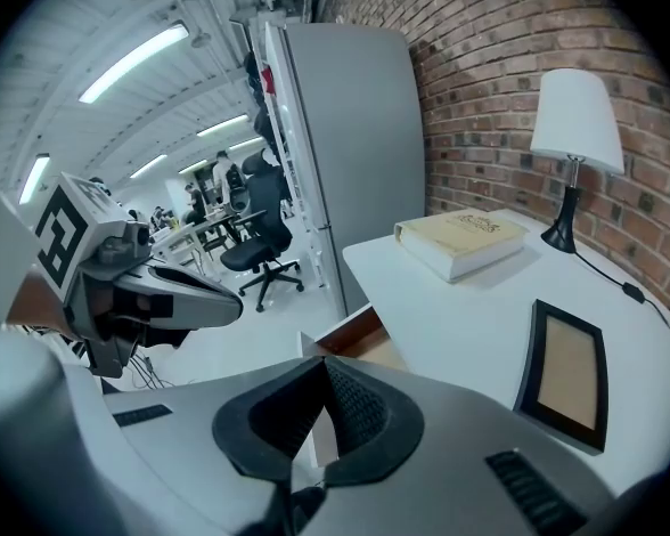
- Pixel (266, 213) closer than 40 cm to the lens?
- Nope.
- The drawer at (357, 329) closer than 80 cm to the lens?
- Yep.
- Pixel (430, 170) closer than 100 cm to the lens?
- Yep.
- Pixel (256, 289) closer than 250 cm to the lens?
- Yep.
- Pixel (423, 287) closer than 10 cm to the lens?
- Nope.
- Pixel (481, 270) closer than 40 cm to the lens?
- Yep.
